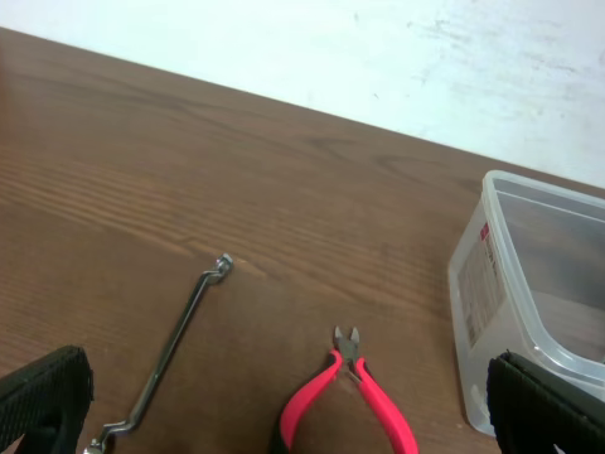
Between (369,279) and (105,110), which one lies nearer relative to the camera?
(369,279)

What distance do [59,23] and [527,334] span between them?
672 millimetres

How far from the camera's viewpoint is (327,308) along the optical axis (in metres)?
0.318

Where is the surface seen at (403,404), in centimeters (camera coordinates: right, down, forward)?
(6.7, 11.7, 27.0)

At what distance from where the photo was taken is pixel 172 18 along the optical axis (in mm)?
537

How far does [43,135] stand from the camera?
1.344 ft

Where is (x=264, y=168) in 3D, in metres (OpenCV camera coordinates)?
(-0.042, -0.064, 0.449)

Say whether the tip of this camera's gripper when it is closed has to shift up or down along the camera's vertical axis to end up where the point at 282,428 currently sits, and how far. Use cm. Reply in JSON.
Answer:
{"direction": "down", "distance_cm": 8.0}

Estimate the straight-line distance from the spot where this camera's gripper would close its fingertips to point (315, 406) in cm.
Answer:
17.7

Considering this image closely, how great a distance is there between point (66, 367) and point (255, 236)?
0.917 ft

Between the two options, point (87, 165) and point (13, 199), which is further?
point (87, 165)

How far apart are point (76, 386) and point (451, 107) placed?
0.560 meters

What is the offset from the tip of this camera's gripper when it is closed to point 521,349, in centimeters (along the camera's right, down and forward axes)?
(11.9, 3.1, 12.3)

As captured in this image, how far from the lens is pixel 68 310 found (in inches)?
10.49

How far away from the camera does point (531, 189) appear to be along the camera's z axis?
0.336 metres

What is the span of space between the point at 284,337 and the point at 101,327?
12.2 cm

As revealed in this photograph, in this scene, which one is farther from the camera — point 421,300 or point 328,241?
point 328,241

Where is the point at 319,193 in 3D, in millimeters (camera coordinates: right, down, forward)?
(18, -35, 435)

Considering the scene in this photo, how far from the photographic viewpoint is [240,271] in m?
0.327

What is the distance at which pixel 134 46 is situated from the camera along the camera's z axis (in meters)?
0.567

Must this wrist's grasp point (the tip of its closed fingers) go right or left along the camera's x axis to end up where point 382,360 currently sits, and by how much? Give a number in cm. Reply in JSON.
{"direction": "right", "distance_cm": 6.0}

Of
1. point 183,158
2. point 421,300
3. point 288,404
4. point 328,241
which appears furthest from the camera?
point 183,158

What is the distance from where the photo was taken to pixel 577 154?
22.23 inches

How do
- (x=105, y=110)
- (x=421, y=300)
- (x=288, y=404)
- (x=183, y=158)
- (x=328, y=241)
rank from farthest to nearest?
(x=105, y=110), (x=183, y=158), (x=328, y=241), (x=421, y=300), (x=288, y=404)

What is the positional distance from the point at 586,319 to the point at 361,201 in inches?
9.19

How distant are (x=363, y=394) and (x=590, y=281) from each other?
0.858 ft

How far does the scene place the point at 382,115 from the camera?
570 mm
